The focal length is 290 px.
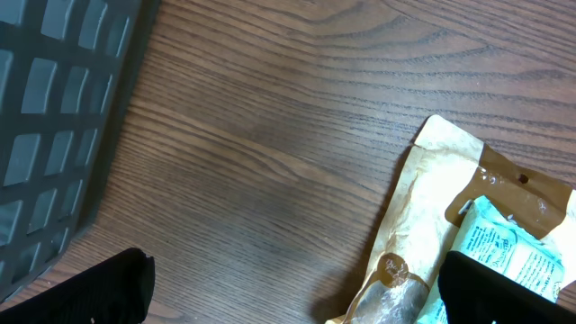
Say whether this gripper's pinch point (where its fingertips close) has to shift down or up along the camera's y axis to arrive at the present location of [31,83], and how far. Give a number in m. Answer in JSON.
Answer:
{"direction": "up", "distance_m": 0.069}

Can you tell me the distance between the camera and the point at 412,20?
204 millimetres

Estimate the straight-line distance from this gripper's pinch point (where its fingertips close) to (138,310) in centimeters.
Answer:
4.7

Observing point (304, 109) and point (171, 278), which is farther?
point (171, 278)

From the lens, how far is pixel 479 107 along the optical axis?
0.208 meters

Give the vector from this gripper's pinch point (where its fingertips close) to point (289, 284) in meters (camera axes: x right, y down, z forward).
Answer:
(0.001, 0.066, 0.143)

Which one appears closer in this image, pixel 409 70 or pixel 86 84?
pixel 86 84

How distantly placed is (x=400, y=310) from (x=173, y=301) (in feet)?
0.607

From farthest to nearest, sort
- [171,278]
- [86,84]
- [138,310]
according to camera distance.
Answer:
[171,278] → [86,84] → [138,310]

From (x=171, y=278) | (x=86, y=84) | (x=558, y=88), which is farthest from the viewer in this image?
(x=171, y=278)

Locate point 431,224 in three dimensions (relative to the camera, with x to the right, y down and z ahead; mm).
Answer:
(97, 42, 198)

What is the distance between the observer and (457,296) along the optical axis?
0.084 m

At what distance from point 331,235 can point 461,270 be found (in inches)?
5.89

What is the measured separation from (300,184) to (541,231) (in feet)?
0.564

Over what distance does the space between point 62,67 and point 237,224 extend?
0.151 meters

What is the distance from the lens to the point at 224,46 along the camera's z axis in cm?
21.8

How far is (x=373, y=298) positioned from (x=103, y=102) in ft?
0.721

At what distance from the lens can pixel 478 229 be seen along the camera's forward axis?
0.620 feet

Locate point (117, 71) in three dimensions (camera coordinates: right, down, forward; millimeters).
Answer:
(-110, -59, 185)

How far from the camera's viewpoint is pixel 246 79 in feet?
0.722

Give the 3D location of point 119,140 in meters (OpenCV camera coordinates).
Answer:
(-0.138, -0.018, 0.236)

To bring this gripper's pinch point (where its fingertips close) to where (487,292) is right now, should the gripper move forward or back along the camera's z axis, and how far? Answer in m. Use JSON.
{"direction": "back", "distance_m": 0.024}

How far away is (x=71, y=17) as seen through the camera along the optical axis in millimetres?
136

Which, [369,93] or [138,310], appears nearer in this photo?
[138,310]

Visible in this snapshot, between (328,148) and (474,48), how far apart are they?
4.85 inches

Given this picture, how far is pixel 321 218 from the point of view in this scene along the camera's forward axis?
0.229 m

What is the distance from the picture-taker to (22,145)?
0.444ft
